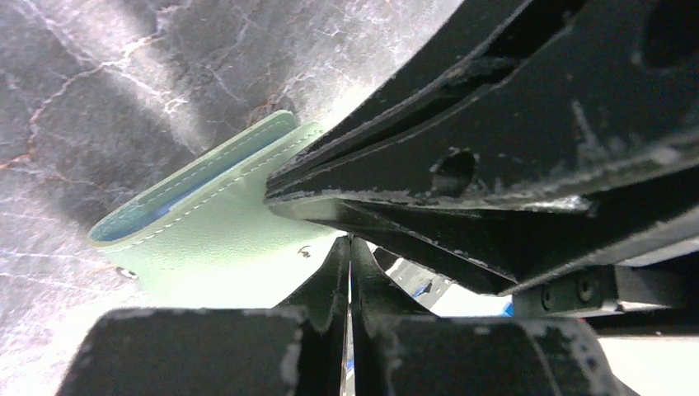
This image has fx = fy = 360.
I'd like to know the distance between the surface at (86,245) and the surface at (429,129). In inches, please. Roughly is fine. Answer: 4 inches
Which is farther away in this picture, the surface at (564,17) or the surface at (86,245)? Answer: The surface at (86,245)
hey which is further back, the surface at (303,51) or the surface at (429,129) Answer: The surface at (303,51)
